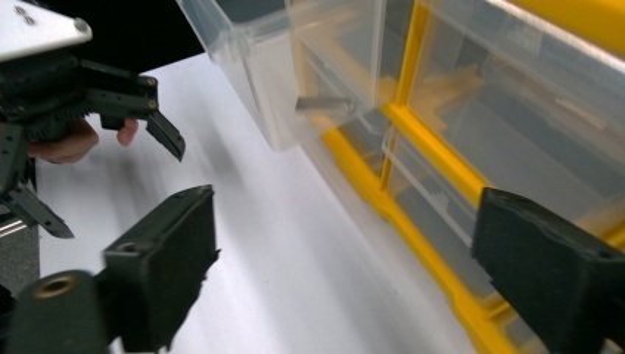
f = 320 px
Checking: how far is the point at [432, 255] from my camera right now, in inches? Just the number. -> 9.7
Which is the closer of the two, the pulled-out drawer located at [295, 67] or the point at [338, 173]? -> pulled-out drawer located at [295, 67]
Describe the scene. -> A clear plastic drawer unit with a yellow frame sits on a white surface, with one drawer pulled out. Black gripper jaws show at the bottom of the view. At the left, a hand is visible behind another black gripper-like device.
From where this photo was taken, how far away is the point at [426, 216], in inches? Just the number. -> 9.2
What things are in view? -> There are clear drawers in a yellow frame, a white tabletop, black gripper parts and part of a hand.
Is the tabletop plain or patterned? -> Plain white.
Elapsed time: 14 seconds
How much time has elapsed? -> 14 seconds have elapsed.
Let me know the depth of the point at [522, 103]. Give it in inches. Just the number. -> 5.4
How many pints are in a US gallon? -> There are 8 pints in a US gallon.
